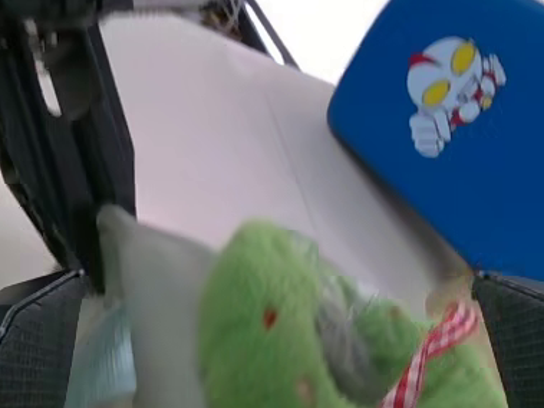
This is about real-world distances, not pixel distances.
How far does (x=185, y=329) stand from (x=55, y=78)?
0.289ft

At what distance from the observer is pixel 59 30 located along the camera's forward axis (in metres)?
0.153

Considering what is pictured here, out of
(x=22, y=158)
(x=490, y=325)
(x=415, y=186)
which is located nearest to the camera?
(x=490, y=325)

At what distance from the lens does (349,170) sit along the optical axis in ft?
1.897

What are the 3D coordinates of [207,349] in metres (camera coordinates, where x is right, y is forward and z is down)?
(-0.014, 0.118, 0.031)

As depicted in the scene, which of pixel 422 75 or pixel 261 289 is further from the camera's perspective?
pixel 422 75

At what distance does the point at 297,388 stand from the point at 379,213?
455 mm

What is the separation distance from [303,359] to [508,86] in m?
0.425

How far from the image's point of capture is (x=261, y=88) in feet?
1.965

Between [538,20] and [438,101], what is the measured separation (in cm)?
9.3

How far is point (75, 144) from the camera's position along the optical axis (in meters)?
0.156

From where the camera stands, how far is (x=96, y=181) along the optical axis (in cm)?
15.8

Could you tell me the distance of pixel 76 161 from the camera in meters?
0.155

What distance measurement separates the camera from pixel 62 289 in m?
0.091

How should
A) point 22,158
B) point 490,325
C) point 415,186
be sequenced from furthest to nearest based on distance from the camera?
point 415,186, point 22,158, point 490,325

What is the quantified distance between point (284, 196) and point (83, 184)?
0.336 metres

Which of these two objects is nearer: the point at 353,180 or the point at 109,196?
the point at 109,196

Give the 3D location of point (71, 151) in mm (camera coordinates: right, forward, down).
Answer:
(-55, 153, -14)

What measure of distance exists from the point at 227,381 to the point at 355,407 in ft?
0.088

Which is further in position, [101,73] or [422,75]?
[422,75]

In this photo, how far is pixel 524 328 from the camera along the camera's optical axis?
90 mm

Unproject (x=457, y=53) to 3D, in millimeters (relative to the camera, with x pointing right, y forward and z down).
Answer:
(156, 512, -126)

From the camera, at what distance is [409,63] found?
541 mm
